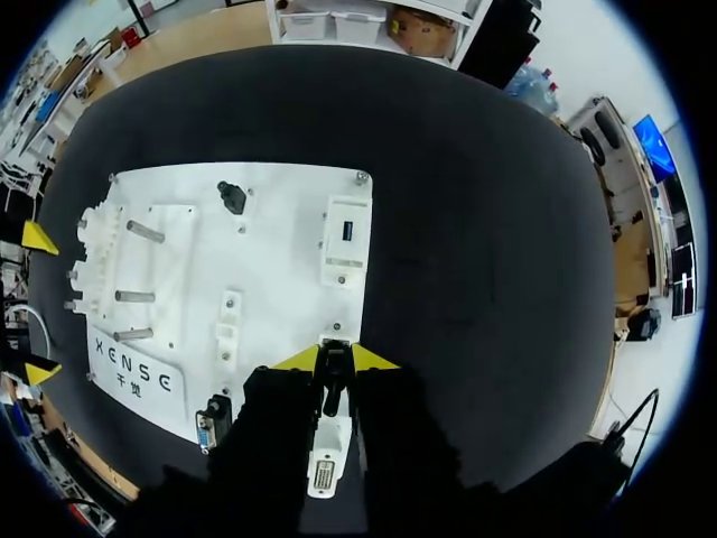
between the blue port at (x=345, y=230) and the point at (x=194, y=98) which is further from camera the point at (x=194, y=98)
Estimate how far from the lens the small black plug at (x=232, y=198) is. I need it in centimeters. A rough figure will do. 13 centimeters
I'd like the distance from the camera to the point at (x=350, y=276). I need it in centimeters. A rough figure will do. 16 centimeters
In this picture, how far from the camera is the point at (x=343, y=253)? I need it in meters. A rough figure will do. 0.14 meters
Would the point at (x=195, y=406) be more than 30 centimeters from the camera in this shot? no
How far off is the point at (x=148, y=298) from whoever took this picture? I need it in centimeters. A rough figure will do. 13 centimeters
